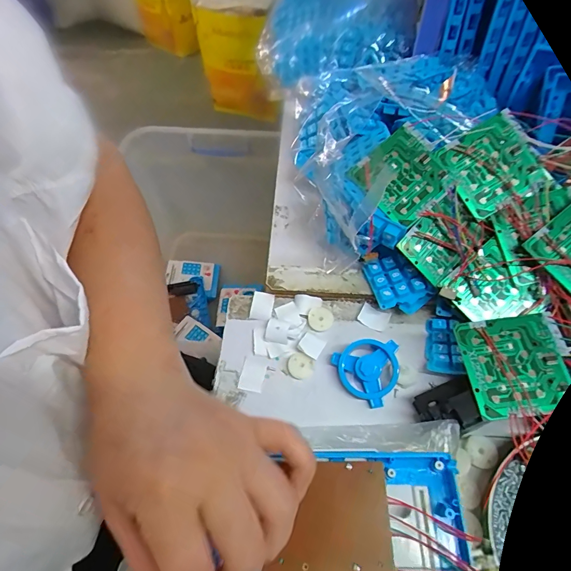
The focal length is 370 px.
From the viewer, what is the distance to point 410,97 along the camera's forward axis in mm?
369

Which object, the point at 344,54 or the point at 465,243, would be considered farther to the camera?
the point at 344,54

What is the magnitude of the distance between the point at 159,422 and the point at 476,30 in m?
0.521

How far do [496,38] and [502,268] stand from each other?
313 mm

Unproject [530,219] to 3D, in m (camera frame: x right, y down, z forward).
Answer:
(0.209, -0.056, 0.313)

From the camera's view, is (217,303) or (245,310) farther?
(217,303)

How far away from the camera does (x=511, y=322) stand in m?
0.286

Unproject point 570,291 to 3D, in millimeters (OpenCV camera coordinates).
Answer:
(225, 5, 290)

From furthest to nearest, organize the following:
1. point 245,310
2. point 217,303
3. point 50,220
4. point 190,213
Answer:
point 190,213 → point 217,303 → point 245,310 → point 50,220

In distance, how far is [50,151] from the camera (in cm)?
24.2

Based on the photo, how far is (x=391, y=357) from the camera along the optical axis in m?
0.304

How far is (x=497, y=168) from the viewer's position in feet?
1.045

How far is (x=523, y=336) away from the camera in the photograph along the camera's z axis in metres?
0.280

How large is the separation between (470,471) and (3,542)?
28.6 centimetres

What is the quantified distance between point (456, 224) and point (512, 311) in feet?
0.283

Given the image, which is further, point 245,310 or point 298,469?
point 245,310

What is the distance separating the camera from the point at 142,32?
1918 millimetres

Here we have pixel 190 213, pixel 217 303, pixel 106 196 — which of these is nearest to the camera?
pixel 106 196

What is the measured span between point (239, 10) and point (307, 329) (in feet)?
4.676

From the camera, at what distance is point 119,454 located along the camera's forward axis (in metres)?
0.178

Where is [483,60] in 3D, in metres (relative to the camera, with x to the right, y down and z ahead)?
(0.238, -0.270, 0.443)

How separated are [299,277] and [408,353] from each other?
0.397ft

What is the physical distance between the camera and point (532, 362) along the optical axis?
0.270 m
